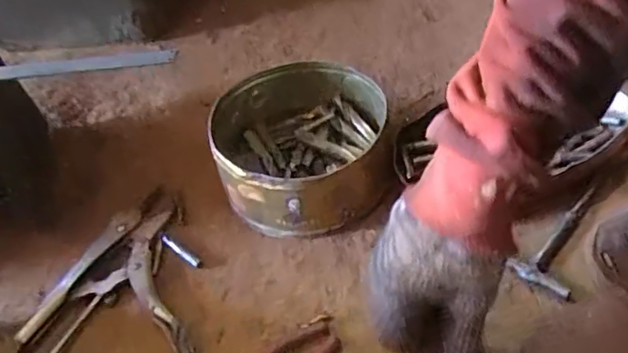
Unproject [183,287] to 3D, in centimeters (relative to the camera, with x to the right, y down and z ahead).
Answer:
(-12.5, 10.6, 55.5)

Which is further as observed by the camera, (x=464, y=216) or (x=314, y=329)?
(x=314, y=329)

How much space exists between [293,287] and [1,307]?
27.5cm

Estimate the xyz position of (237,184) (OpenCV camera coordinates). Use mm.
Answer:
(-73, 7, 552)

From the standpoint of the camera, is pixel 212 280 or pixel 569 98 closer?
pixel 569 98

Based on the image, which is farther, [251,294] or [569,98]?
[251,294]

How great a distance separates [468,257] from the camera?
0.356 m

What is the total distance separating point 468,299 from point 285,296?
21.1 centimetres

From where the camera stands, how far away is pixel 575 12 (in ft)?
1.026

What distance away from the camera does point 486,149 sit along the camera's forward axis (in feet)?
1.124

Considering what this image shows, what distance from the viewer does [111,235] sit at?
594 mm

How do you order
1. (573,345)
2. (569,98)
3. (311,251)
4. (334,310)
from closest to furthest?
(569,98) < (573,345) < (334,310) < (311,251)

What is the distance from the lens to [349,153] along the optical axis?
2.024 feet

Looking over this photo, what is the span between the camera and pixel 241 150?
65.8cm

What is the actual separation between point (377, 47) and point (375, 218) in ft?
1.163

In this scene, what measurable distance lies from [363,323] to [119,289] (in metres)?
0.233

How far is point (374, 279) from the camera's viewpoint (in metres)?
0.392

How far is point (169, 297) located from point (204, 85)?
379 millimetres

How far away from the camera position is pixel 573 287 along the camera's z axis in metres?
0.491

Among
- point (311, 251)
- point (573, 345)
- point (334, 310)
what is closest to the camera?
point (573, 345)

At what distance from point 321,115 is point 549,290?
31.5 centimetres

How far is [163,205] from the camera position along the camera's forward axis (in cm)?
62.4

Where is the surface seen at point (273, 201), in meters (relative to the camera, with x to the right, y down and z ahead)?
(-0.038, 0.024, 0.545)
